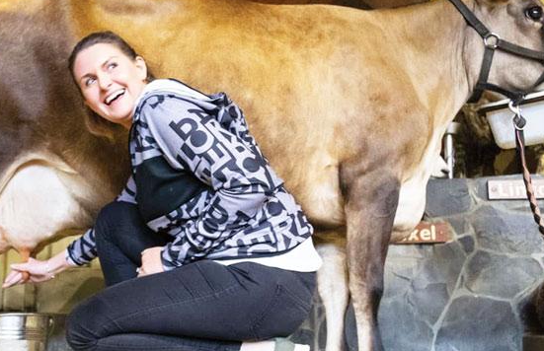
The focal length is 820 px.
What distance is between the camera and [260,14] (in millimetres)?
3167

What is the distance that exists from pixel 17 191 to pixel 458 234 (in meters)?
2.49

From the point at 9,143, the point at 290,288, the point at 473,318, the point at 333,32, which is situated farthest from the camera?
the point at 473,318

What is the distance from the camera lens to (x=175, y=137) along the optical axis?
1852 millimetres

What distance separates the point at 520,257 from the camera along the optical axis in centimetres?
442

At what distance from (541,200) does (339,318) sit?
1.84 m

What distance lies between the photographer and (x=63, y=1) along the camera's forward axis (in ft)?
9.20

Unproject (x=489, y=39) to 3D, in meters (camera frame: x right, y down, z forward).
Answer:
(0.91, -0.57, 3.44)

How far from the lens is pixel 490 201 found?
449 cm

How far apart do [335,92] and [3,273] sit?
1.97 metres

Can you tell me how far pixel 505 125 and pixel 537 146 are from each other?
168 cm

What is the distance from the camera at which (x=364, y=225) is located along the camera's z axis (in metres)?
2.97

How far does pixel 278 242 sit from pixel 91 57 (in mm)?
674

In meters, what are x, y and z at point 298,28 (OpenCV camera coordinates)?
(0.10, -0.57, 3.21)

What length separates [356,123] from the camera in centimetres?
308

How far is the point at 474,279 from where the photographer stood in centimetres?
440

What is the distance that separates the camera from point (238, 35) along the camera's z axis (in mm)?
3028

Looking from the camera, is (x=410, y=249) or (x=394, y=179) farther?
(x=410, y=249)

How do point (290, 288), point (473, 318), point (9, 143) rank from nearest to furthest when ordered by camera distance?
point (290, 288) → point (9, 143) → point (473, 318)

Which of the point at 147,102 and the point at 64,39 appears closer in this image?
the point at 147,102

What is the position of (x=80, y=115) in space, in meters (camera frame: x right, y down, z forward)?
(-0.63, -0.20, 2.74)

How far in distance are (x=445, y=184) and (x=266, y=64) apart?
6.06 feet
